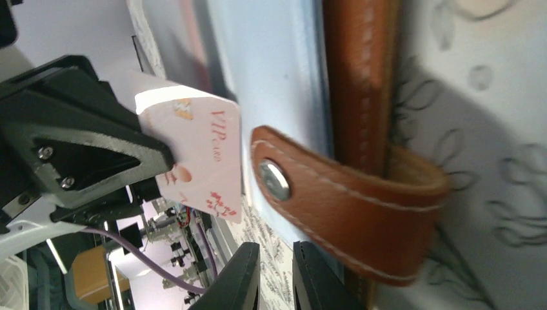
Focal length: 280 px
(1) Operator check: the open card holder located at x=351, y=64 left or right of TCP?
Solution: right
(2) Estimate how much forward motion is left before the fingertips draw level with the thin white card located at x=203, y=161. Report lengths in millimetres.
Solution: roughly 51 mm
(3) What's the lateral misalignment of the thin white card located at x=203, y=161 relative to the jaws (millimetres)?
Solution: 39 mm left
